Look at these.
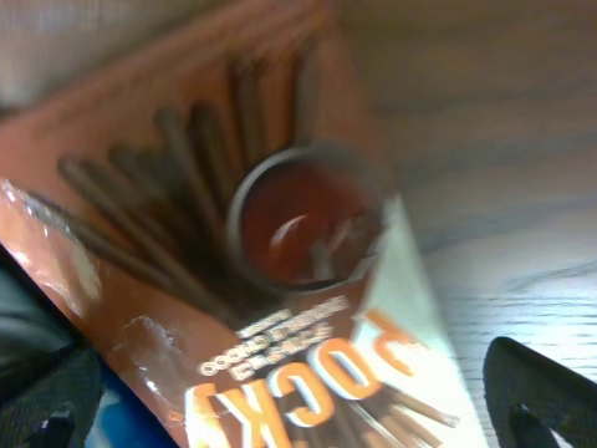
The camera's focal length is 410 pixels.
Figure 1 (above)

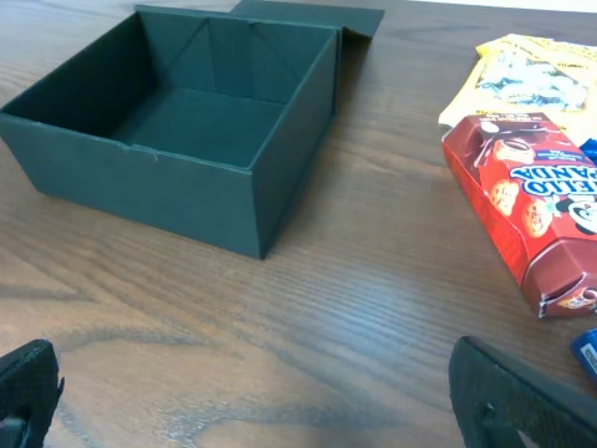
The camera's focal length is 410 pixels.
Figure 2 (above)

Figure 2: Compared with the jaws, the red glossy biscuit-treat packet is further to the right in the image.
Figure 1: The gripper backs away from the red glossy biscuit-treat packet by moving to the right.
